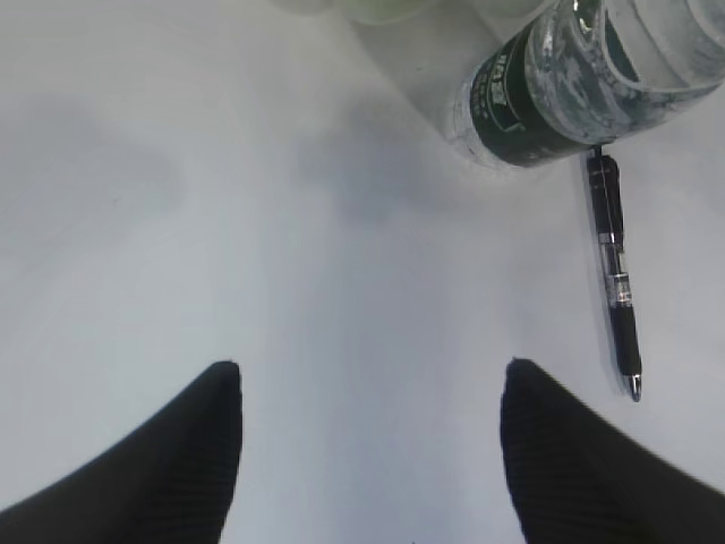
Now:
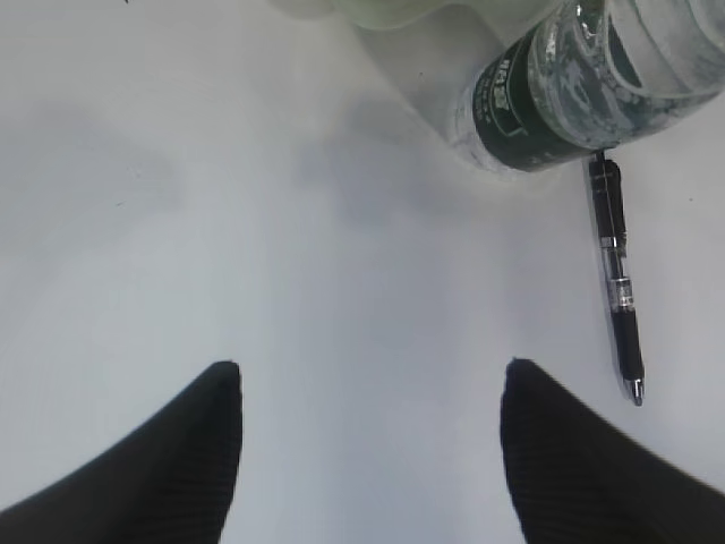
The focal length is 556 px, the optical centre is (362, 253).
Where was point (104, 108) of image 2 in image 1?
[101, 104]
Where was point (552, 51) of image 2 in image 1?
[549, 47]
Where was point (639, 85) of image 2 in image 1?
[636, 79]
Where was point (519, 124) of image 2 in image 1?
[516, 119]
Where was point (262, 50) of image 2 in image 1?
[259, 46]
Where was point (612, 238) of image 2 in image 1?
[610, 234]
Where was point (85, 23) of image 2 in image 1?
[81, 19]
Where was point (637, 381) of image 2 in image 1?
[635, 376]
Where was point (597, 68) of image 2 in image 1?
[594, 63]
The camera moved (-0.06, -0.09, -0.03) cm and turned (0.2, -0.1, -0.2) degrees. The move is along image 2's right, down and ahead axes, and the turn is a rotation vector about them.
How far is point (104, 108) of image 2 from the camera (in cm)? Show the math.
In image 1: (101, 104)
Lens distortion: small
With the camera's turn undone = (101, 104) rotated by (-0.2, 0.1, 0.2) degrees = (103, 105)
Shift in y = 105 - 108 = -3 px, too small to triangulate
Depth by eye ~ 25.7 cm
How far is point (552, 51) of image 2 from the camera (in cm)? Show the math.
In image 1: (549, 47)
Lens distortion: small
With the camera's turn undone = (549, 47) rotated by (-0.2, 0.1, 0.2) degrees = (551, 50)
Shift in x = 551 - 552 = -1 px, too small to triangulate
Depth by eye ~ 20.4 cm
